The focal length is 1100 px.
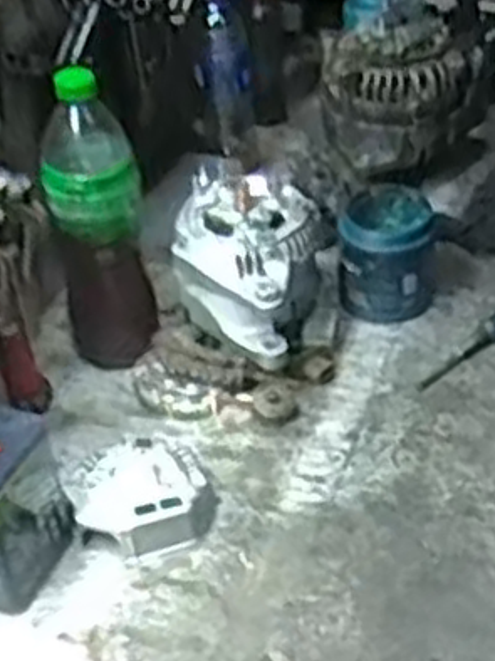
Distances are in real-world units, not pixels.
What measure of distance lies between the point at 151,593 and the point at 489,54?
2.868ft

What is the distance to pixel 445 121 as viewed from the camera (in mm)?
1202

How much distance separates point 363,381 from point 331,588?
244mm

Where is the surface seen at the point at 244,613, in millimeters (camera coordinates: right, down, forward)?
(-3, 213, 820)

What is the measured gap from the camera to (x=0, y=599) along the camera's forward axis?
2.703ft

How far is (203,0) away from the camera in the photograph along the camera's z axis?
3.857ft

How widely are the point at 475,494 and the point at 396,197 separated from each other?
33.6 cm

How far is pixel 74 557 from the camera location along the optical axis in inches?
34.05

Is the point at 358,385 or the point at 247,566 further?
the point at 358,385

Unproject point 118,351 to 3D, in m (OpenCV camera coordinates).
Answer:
(-0.116, 0.020, 1.021)

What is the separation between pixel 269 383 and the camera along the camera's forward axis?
991 millimetres

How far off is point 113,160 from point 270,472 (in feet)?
0.95

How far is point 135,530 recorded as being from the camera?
0.86 metres

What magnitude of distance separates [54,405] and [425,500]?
35.0cm

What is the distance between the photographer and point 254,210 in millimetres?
993

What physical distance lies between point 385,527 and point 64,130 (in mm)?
410

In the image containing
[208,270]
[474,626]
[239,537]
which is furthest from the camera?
[208,270]

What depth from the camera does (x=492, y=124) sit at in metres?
1.38

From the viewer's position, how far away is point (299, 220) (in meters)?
1.00

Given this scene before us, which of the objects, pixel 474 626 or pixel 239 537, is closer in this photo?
pixel 474 626

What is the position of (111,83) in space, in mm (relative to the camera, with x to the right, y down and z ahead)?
(-136, -251, 1181)

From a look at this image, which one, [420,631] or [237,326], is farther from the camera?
[237,326]

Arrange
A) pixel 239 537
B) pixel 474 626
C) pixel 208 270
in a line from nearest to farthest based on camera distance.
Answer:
pixel 474 626 < pixel 239 537 < pixel 208 270
